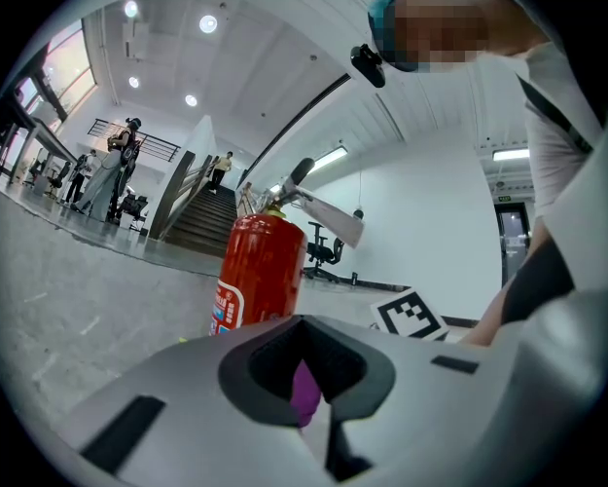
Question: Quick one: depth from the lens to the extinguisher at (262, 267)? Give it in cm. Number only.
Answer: 17.4

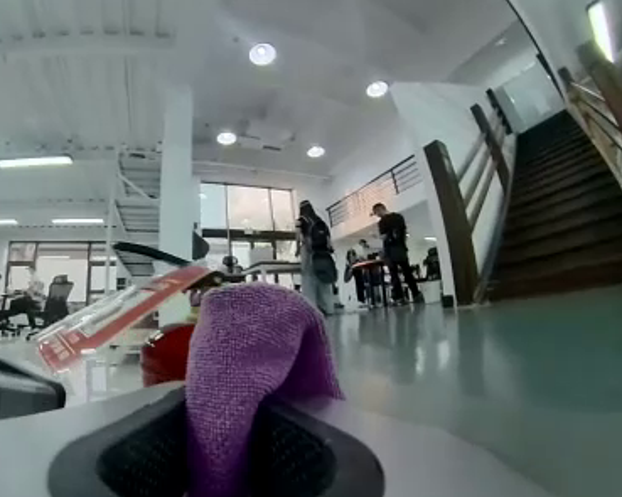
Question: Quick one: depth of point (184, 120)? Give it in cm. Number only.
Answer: 203.3

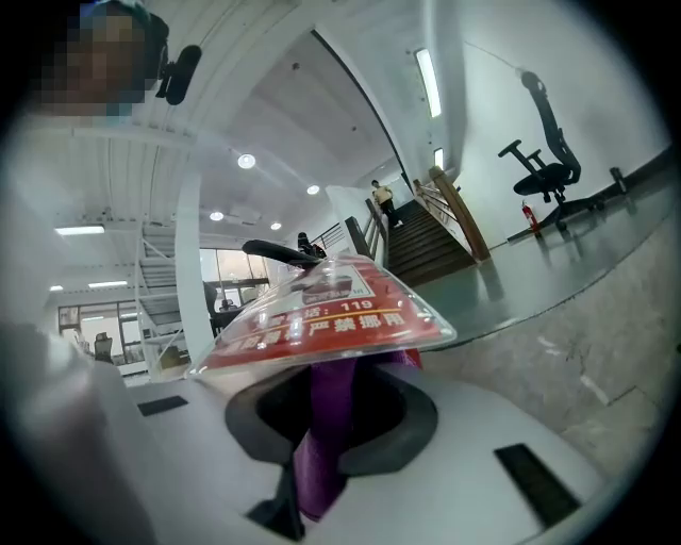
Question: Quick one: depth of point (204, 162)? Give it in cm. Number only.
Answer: 343.7

